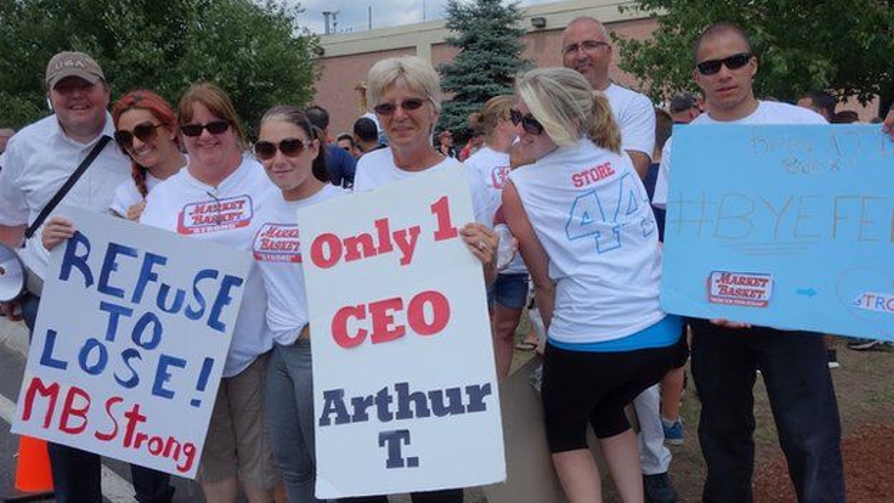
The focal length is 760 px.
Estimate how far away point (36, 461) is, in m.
4.117
